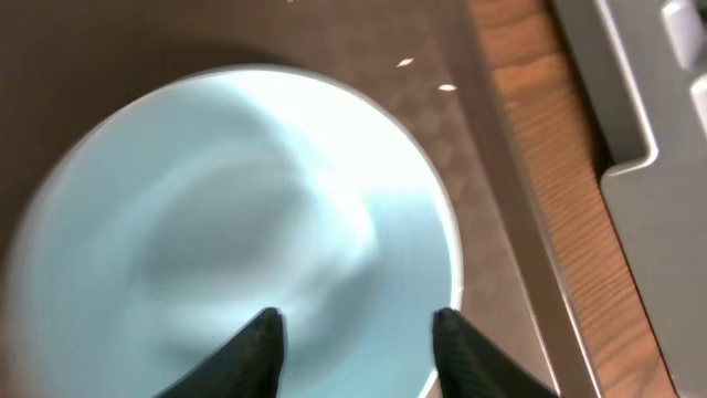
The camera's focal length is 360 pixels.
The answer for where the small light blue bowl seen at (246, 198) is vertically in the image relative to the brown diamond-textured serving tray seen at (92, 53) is down.
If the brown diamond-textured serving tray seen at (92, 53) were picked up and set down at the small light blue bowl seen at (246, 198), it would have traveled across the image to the right.
